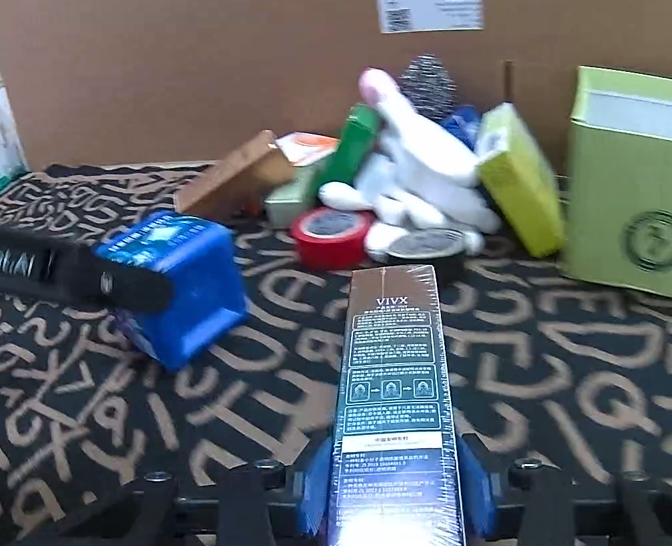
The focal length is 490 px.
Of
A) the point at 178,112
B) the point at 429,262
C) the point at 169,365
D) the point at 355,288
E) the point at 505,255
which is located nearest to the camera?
the point at 355,288

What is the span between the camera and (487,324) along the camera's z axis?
0.22m

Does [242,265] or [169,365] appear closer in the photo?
[169,365]

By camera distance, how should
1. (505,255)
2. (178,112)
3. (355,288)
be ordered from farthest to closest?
1. (178,112)
2. (505,255)
3. (355,288)

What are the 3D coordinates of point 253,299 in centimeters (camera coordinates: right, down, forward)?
(-4.5, 1.4, 26.7)

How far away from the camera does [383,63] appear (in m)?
0.38

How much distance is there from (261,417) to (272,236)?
0.16m

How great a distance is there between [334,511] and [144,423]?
0.12m

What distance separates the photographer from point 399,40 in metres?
0.37

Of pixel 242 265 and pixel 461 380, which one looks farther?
pixel 242 265

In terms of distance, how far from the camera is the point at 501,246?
28.0cm

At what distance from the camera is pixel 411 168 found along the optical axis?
0.917ft

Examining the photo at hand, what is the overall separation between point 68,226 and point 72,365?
21.8cm

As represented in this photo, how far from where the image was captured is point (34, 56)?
517mm

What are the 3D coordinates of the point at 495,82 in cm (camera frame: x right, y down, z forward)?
(12.1, -15.4, 35.8)

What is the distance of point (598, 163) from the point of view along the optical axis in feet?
0.67

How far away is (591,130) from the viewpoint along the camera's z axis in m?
0.20

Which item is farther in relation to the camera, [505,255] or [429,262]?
[505,255]

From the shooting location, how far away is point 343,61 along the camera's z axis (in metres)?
0.40

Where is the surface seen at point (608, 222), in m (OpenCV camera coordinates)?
(0.131, -0.028, 0.216)

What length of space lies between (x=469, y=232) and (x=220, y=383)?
6.19 inches

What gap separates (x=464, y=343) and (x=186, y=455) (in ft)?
0.42

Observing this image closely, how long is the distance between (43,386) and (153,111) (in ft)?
1.18
